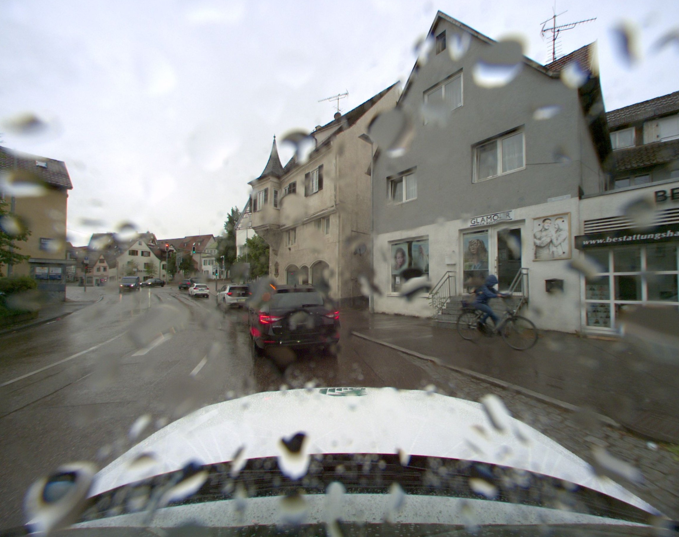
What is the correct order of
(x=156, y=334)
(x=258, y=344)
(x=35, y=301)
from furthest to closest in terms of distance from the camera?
1. (x=35, y=301)
2. (x=156, y=334)
3. (x=258, y=344)

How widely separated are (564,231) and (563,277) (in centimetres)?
128

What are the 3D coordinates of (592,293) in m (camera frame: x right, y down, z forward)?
(6.54, 0.64, 7.41)

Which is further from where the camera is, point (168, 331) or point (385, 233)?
point (385, 233)

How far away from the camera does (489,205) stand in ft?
31.6

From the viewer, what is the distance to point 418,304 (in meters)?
11.5

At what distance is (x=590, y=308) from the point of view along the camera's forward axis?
24.2ft

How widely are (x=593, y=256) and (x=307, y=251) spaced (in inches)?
552

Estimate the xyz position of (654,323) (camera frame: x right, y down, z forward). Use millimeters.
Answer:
(7589, 1310, 6905)

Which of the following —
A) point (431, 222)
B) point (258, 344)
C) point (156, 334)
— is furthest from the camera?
point (431, 222)

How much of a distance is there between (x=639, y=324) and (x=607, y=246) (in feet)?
6.27

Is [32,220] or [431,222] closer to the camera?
[431,222]

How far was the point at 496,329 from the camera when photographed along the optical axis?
247 inches

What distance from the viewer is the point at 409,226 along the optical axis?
39.6 ft

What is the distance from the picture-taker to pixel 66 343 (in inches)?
310

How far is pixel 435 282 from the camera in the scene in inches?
432

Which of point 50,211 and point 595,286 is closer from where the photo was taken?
point 595,286

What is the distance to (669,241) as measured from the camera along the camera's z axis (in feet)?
20.7

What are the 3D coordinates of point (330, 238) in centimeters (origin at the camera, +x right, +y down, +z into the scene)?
(-52, -166, 1658)

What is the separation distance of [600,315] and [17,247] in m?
19.6

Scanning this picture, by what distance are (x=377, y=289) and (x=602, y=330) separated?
25.7 ft

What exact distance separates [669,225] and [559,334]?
3.30m

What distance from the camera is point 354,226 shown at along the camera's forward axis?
16482 millimetres
